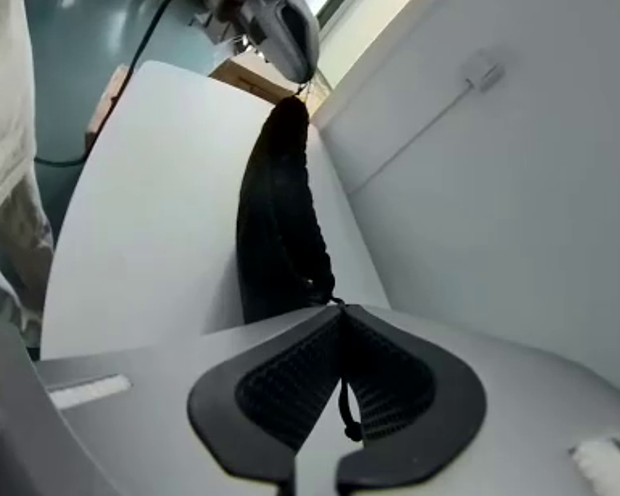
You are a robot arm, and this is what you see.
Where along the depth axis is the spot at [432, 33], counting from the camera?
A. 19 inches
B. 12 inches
A.
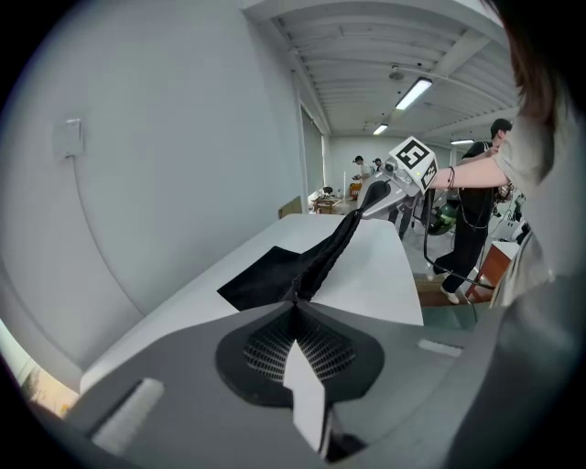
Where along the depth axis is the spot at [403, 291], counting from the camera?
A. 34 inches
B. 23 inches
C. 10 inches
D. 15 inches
C.
